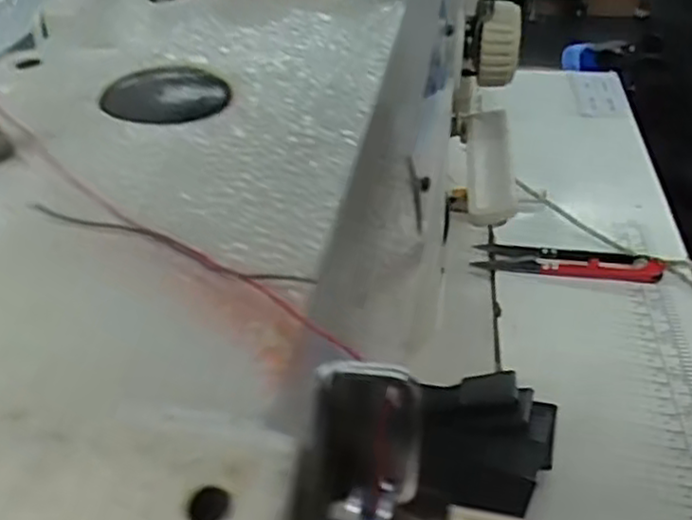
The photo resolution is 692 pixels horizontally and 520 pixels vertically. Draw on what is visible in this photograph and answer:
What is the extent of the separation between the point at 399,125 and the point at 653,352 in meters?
0.188

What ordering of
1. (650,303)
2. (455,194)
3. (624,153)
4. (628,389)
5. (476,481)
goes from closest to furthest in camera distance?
1. (476,481)
2. (628,389)
3. (650,303)
4. (455,194)
5. (624,153)

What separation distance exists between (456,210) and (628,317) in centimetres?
13.4

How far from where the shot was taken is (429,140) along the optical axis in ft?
1.470

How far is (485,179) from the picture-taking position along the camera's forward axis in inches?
17.01

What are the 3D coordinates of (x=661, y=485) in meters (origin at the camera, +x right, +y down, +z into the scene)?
(0.133, 0.095, 0.314)

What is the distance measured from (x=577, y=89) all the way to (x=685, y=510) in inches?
15.89

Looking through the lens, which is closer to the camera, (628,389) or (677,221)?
(628,389)

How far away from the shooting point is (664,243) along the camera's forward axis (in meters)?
0.683

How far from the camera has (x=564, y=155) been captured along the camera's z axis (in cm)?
59.9

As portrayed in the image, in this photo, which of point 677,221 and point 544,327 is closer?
point 544,327

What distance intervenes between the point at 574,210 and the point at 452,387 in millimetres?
339

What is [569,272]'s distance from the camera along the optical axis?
42.5 cm

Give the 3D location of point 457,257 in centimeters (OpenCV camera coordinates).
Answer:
(6.5, -0.1, 43.4)

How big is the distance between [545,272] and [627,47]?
44.8 cm

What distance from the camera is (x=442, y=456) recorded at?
29.8 cm

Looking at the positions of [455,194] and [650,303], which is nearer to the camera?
[650,303]

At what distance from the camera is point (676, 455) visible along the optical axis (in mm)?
327

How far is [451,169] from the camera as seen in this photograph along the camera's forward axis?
1.577ft

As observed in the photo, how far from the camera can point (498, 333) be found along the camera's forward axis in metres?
0.392

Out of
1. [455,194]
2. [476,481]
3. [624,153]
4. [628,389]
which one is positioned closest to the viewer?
[476,481]

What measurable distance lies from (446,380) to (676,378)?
113 millimetres

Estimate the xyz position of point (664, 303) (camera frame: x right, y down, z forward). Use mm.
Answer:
(175, 24, 406)
